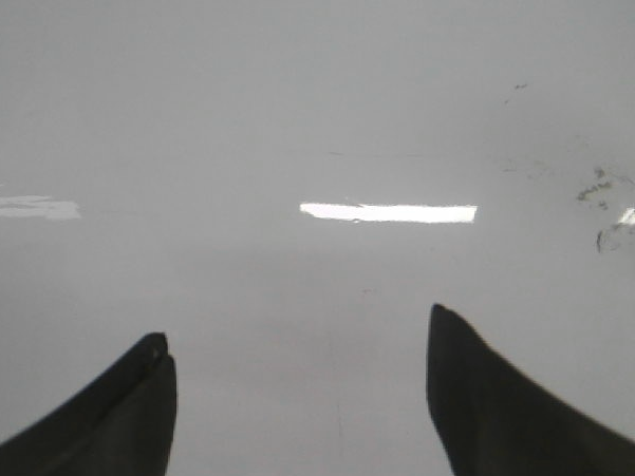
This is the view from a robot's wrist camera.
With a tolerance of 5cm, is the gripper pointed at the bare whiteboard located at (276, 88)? yes
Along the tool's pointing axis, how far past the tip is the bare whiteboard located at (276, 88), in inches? 11.7in
